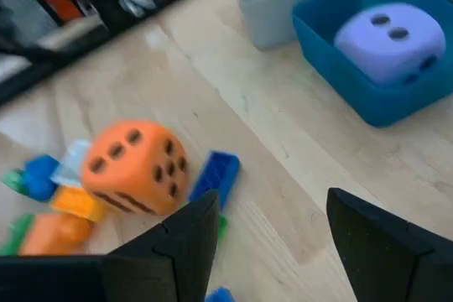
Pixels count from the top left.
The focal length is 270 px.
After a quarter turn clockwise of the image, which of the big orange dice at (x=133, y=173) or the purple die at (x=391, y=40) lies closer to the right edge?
The purple die.
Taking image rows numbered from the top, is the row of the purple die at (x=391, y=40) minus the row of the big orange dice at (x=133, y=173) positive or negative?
Negative.
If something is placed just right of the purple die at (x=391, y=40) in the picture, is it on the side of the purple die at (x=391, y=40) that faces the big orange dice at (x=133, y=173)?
No.
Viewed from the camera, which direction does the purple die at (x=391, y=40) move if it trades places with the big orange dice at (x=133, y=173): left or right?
Left.
